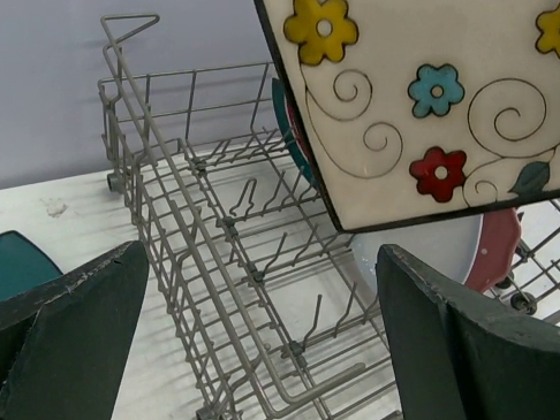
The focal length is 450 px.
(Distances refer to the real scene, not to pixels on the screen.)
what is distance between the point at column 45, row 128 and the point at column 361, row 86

434mm

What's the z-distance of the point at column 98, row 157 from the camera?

634mm

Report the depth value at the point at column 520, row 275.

691mm

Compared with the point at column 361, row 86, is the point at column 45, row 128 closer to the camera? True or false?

false

